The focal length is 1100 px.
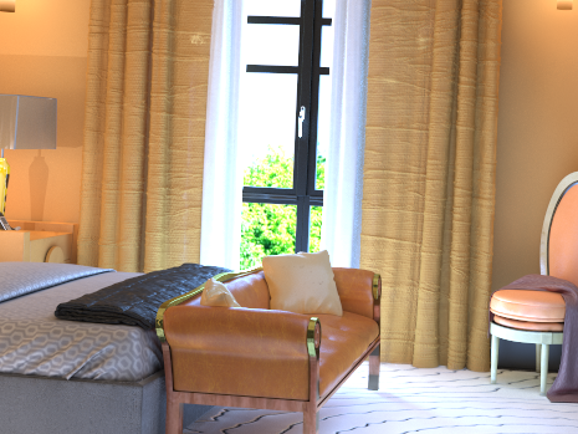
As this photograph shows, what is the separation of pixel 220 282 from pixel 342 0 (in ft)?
7.78

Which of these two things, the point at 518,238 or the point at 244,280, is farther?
the point at 518,238

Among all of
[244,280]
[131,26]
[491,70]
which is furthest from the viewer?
[131,26]

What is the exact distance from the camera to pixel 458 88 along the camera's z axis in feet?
20.1

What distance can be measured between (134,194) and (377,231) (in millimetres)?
1425

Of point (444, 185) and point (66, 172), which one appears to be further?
point (66, 172)

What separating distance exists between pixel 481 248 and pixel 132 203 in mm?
2032

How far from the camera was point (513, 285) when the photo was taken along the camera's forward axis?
5835 mm

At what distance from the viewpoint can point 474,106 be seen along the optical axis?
238 inches

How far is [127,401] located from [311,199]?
2780 mm

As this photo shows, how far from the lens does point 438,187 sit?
609 cm

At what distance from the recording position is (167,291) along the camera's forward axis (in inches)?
188

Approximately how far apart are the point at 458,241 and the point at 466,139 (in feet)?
1.87

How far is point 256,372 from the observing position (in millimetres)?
4225

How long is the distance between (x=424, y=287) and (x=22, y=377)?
2554mm

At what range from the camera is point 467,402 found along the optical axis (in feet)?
17.7

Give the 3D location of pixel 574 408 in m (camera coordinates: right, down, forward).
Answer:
(1.39, 0.93, 5.30)

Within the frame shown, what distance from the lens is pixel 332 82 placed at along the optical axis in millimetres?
6327

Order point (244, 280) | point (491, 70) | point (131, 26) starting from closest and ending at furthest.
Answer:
point (244, 280), point (491, 70), point (131, 26)

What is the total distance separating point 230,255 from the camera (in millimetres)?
6547

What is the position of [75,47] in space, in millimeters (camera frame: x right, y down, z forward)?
(-1283, -1025, 6792)

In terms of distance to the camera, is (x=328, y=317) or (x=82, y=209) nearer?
(x=328, y=317)

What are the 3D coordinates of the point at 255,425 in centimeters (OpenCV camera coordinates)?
(-14, 90, 490)
